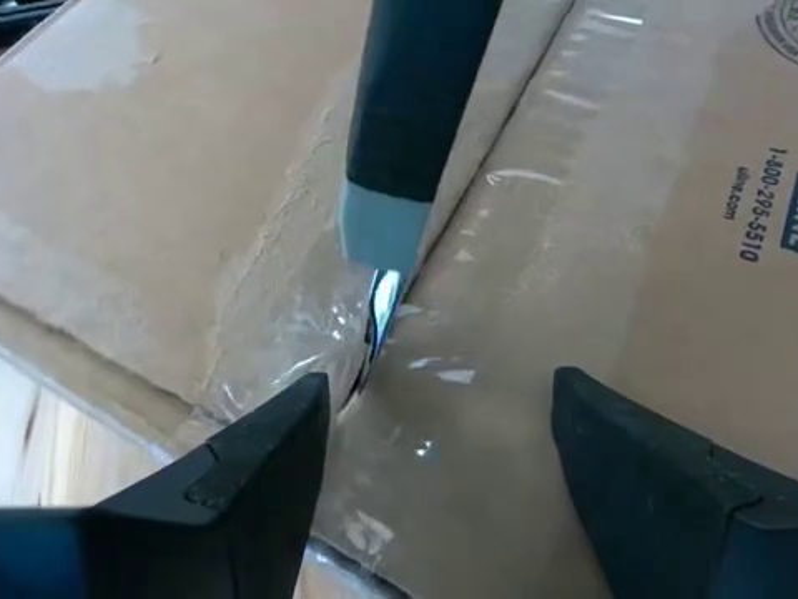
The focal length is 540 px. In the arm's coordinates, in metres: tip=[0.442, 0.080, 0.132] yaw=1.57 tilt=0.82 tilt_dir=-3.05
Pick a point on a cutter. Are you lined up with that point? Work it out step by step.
Cutter: at (413, 115)
Where the gripper would land if lowered vertically: (441, 401)
Gap right in the image ≈ -0.002 m
Gap up in the image ≈ 0.026 m
Image right, in the arm's axes = (cos(yaw), sin(yaw)) = (cos(1.57), sin(1.57)) = (0.001, 1.000)
Image up, in the arm's axes = (-sin(yaw), cos(yaw)) = (-1.000, 0.001)
Move = gap right * image right + gap up * image up = -0.002 * (0.001, 1.000) + 0.026 * (-1.000, 0.001) = (-0.026, -0.002) m
New position = tip + move = (0.442, 0.080) + (-0.026, -0.002) = (0.416, 0.078) m
Distance to move = sqrt((-0.026)^2 + (-0.002)^2) = 0.026 m
Lined up (within 0.02 m)? 0.026 >= 0.02, so no
